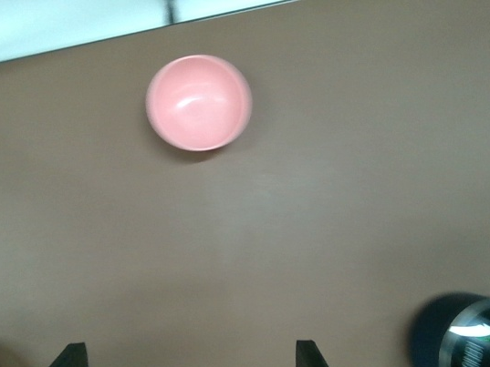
Q: Is the lidded saucepan at 462,351 located on the left relative to the gripper in this image?
A: No.
Q: Given the gripper's current pointing direction, how far ahead of the fingertips is the lidded saucepan at 462,351?
A: 26.8 centimetres.
